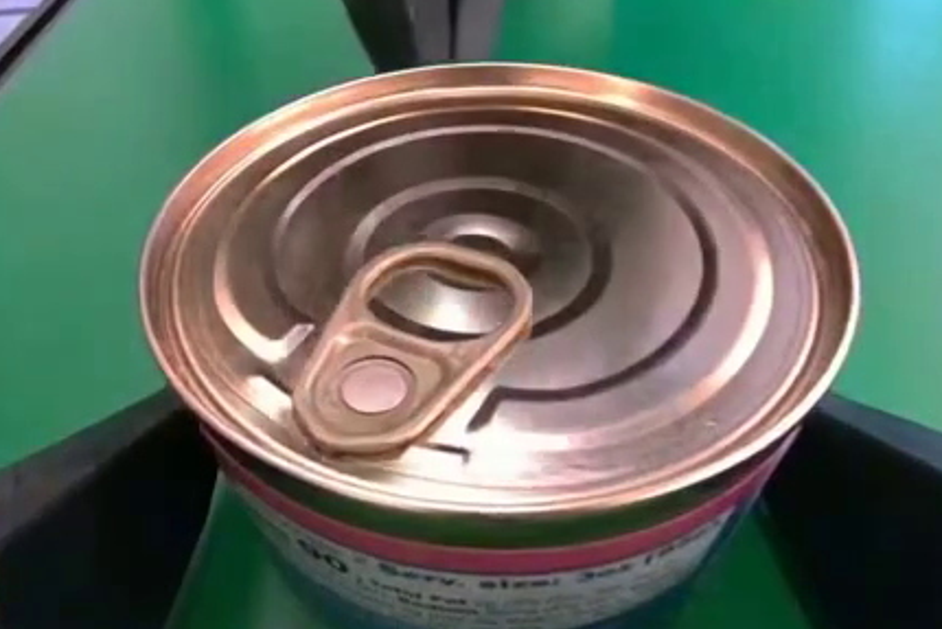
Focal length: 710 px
Is the tin at <498, 325> less than 2cm from the gripper's fingertips?
A) Yes B) No

B

